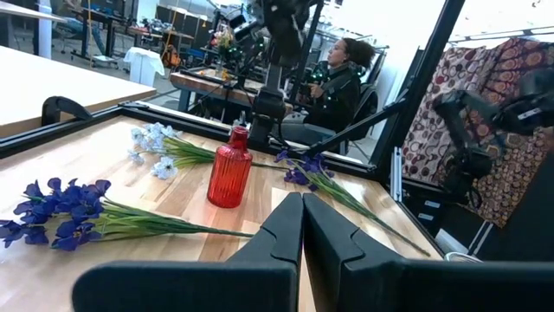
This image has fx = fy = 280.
The red vase is approximately 2.2 in in width.
A ruler laid along the red vase would read about 5.2 in.
From where the picture was taken, the red vase is about 17.1 in away.
